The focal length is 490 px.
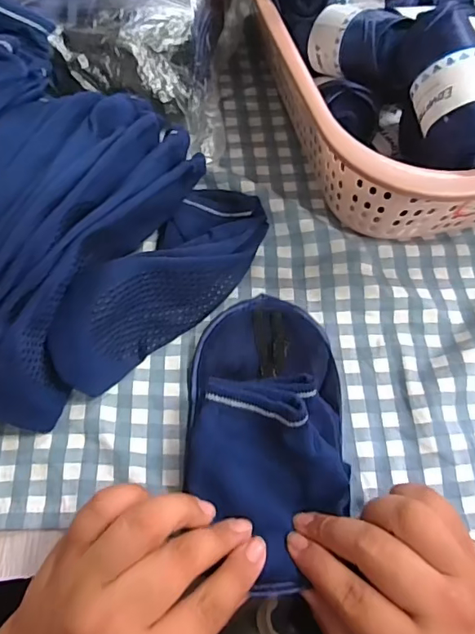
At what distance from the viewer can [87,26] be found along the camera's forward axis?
34.3 cm

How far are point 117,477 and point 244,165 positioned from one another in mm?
259

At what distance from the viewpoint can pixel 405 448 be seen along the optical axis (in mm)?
309

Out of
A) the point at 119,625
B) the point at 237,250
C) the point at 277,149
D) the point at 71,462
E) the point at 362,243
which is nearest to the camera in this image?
the point at 119,625

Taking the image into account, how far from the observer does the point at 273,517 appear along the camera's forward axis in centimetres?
26.5

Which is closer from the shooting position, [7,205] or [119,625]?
[119,625]

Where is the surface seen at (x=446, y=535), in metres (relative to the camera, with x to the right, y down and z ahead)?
(0.100, 0.105, 0.237)

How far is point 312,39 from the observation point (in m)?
0.345

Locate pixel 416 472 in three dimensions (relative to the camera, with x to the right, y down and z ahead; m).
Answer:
(0.110, 0.096, 0.303)

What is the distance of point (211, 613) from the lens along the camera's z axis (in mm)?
220

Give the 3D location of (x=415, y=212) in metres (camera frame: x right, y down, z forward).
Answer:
(0.118, -0.069, 0.325)

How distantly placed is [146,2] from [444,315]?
311 mm

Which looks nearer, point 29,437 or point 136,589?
point 136,589

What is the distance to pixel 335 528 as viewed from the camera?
0.247 m

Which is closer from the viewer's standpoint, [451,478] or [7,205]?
[7,205]

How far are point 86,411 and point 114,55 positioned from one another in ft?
0.798

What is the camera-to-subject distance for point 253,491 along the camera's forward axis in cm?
26.8

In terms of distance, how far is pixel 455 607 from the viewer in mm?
222

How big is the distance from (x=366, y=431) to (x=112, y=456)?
0.158 m

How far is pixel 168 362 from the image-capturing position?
327 mm

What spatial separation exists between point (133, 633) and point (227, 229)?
9.11 inches

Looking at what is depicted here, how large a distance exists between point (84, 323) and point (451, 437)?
9.29 inches

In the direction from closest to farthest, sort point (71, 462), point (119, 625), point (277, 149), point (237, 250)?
point (119, 625), point (71, 462), point (237, 250), point (277, 149)
